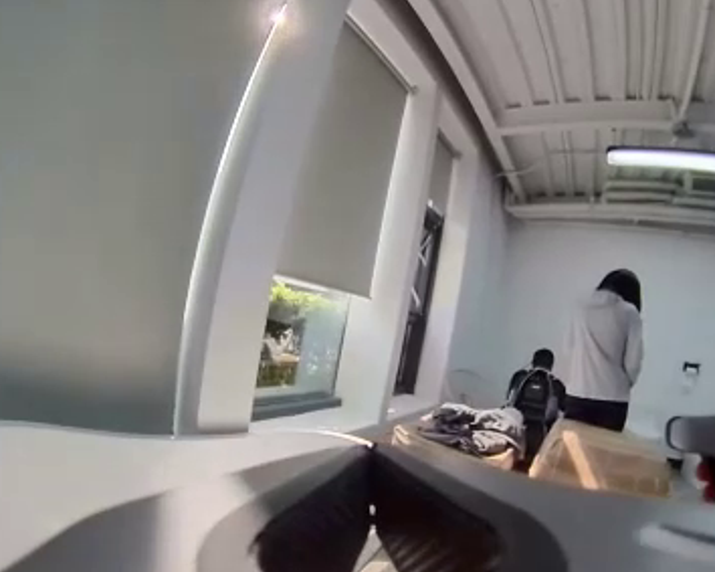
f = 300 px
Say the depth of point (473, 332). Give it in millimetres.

It's about 2688 mm away.

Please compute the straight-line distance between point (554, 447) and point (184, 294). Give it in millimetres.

I get 1544 mm.

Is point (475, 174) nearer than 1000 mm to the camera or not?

no

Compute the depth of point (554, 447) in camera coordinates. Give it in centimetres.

102.9 cm, roughly.

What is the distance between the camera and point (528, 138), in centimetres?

Estimated at 244.6 cm.

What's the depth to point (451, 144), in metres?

2.387 m.

